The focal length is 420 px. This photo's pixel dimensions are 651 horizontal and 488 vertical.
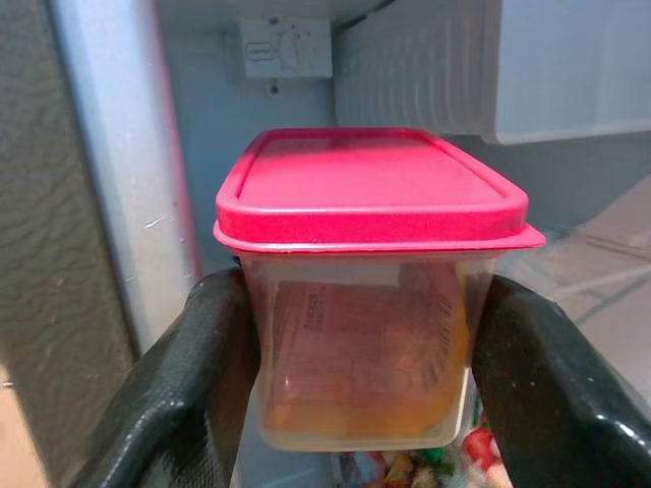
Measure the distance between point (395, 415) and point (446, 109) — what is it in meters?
0.201

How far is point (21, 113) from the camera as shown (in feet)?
0.277

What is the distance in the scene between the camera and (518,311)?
0.078 m

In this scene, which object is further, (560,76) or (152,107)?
(560,76)

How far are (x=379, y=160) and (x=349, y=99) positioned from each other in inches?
11.98

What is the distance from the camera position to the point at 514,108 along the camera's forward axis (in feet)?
0.754

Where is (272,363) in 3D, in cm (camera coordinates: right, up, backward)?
(-1.4, -2.9, -9.8)

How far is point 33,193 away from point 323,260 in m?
0.065

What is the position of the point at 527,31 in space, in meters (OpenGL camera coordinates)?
(0.105, 0.113, -0.217)

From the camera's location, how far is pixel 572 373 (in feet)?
0.199

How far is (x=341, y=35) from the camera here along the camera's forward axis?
0.380 metres

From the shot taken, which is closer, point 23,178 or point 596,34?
point 23,178

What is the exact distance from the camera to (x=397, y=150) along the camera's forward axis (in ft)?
0.421

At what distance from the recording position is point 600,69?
9.58 inches

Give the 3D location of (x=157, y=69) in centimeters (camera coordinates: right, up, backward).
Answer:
(-3.9, 3.9, -9.2)

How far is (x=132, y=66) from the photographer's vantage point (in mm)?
89

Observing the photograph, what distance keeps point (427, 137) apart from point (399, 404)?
8.5cm

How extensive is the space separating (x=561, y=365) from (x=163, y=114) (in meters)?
0.093

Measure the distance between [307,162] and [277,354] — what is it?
0.171 feet

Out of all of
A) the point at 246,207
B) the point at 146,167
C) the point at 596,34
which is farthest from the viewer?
the point at 596,34

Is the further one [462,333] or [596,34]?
[596,34]

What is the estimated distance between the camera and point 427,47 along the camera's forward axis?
25.5 centimetres

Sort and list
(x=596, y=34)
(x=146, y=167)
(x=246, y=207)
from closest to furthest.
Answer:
(x=246, y=207) → (x=146, y=167) → (x=596, y=34)
